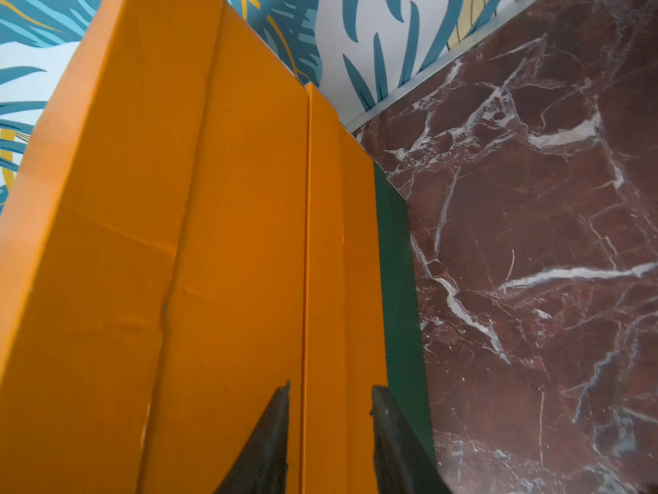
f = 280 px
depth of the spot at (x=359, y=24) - 15.9 inches
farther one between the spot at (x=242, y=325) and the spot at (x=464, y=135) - The spot at (x=464, y=135)
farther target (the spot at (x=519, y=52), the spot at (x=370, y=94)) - The spot at (x=370, y=94)
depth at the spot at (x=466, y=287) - 13.4 inches
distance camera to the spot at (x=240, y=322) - 5.2 inches
